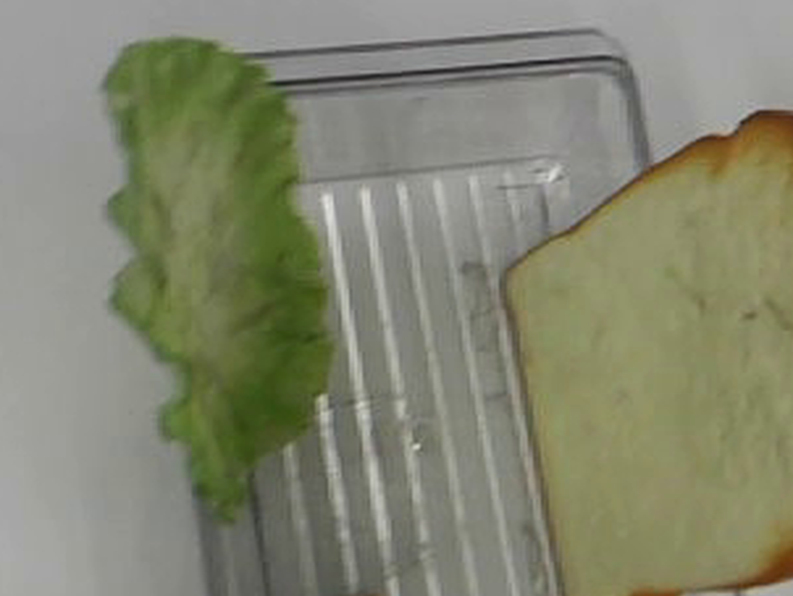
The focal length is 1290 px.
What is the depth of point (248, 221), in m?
0.344
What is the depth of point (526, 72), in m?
0.353
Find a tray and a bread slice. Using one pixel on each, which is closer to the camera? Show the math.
Tray: at (455, 150), depth: about 38.9 cm
Bread slice: at (723, 342), depth: about 29.3 cm
Comparison: 29.3 < 38.9
Closer: bread slice
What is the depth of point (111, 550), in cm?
34.5
